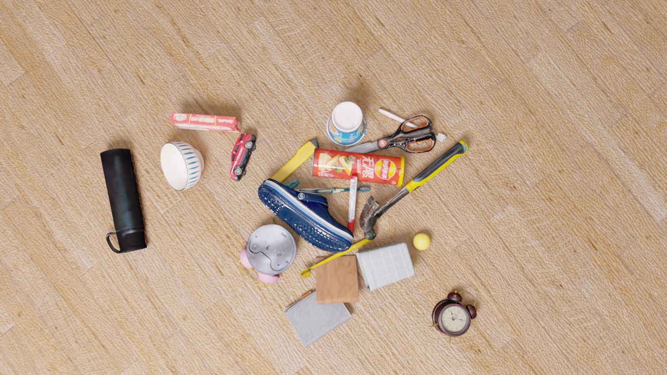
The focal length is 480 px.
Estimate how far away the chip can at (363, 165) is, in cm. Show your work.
Edge pixels: (313, 161), (404, 172)
Physical span across the line of sight ≈ 21.7 cm
Apparent span = √((404 − 313)² + (172 − 161)²) = 92 px
Distance from the camera = focal length × physical span / apparent span = 480 × 21.7 / 92 = 113.2 cm
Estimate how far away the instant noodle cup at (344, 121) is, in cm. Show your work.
Edge pixels: (346, 101), (346, 146)
Physical span across the line of sight ≈ 10.6 cm
Apparent span = 146 − 101 = 45 px
Distance from the camera = focal length × physical span / apparent span = 480 × 10.6 / 45 = 113.1 cm
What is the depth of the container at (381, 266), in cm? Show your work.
Edge pixels: (361, 272), (410, 257)
Physical span across the line of sight ≈ 11.9 cm
Apparent span = √((410 − 361)² + (272 − 257)²) = 51 px
Distance from the camera = focal length × physical span / apparent span = 480 × 11.9 / 51 = 112.0 cm
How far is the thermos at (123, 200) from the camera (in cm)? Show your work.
Edge pixels: (116, 148), (128, 252)
Physical span across the line of sight ≈ 24.9 cm
Apparent span = √((128 − 116)² + (252 − 148)²) = 105 px
Distance from the camera = focal length × physical span / apparent span = 480 × 24.9 / 105 = 113.8 cm
